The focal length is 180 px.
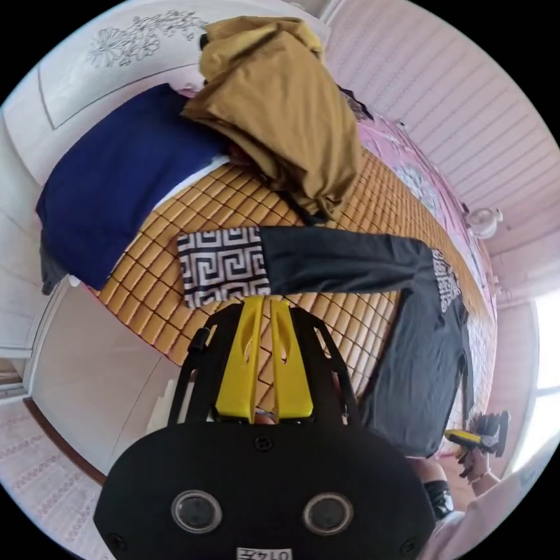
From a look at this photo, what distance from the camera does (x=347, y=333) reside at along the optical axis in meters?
0.318

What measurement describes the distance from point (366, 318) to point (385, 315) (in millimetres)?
62

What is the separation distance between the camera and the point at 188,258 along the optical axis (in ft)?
0.824

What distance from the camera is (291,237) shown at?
322mm

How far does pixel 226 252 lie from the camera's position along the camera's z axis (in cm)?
27.4

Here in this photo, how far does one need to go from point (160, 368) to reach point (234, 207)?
2.471ft

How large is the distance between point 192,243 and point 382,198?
0.563 meters

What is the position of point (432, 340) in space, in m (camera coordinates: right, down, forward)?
(0.451, 0.163, 0.417)

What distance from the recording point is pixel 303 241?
0.331 meters

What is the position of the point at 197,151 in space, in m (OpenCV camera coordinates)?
(-0.118, -0.195, 0.223)

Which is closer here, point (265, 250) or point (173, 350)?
point (173, 350)

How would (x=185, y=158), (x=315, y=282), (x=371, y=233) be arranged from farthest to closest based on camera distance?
(x=371, y=233), (x=315, y=282), (x=185, y=158)

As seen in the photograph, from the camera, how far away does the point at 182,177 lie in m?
0.236

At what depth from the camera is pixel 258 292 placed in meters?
0.268

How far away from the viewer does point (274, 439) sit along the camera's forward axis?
4.2 centimetres

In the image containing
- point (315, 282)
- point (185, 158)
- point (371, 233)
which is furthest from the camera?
point (371, 233)

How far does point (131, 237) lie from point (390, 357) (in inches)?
21.18

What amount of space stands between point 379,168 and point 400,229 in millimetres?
297

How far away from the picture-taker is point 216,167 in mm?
328

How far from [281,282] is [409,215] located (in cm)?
59.3

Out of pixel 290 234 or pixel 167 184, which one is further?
pixel 290 234

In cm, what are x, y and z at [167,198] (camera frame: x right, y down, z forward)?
(-19.7, -15.0, 27.5)

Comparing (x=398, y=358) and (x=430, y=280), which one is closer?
(x=398, y=358)
